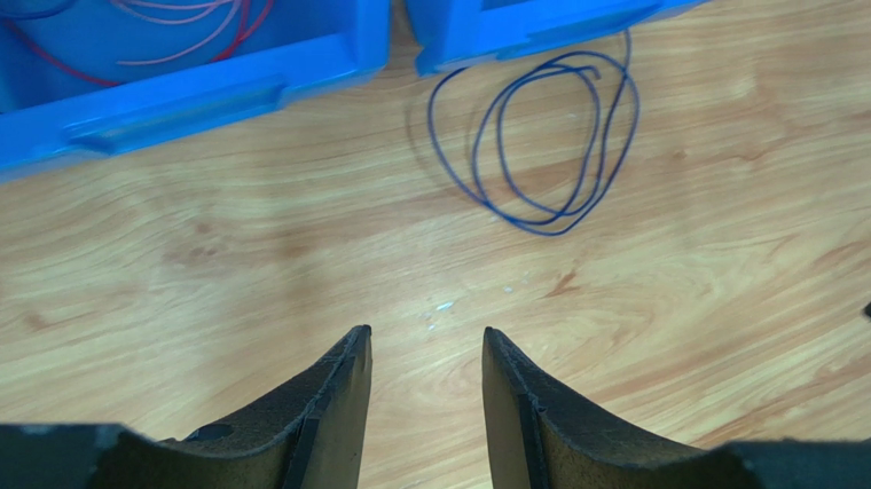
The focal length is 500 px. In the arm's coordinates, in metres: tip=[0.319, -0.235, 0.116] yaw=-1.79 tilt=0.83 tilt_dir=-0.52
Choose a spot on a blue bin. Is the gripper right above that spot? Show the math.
Blue bin: pixel (314, 52)
Spot straight below the gripper: (361, 295)
Offset right in the picture ≈ -0.028 m
Offset up in the picture ≈ 0.097 m
Picture right, in the arm's axes = (cos(yaw), sin(yaw)) = (cos(-1.79), sin(-1.79)) = (-0.217, -0.976)
Picture up, in the arm's axes = (-sin(yaw), cos(yaw)) = (0.976, -0.217)
Move = offset right × picture right + offset up × picture up = -0.028 × (-0.217, -0.976) + 0.097 × (0.976, -0.217) = (0.101, 0.006) m
Target = tip + move = (0.319, -0.235) + (0.101, 0.006) = (0.420, -0.229) m
Length of the move = √(0.101² + 0.006²) = 0.101 m
Lined up (within 0.02 m)? 0.101 ≥ 0.02, so no
